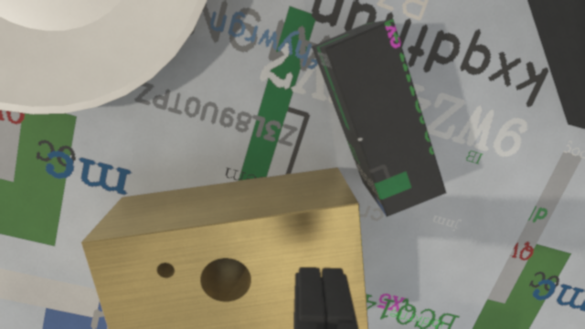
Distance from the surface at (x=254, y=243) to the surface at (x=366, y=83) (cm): 7.6 centimeters
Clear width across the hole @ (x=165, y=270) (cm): 0.7 centimeters
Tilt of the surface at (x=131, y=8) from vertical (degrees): 62 deg
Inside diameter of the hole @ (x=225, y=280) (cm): 2.1 centimeters
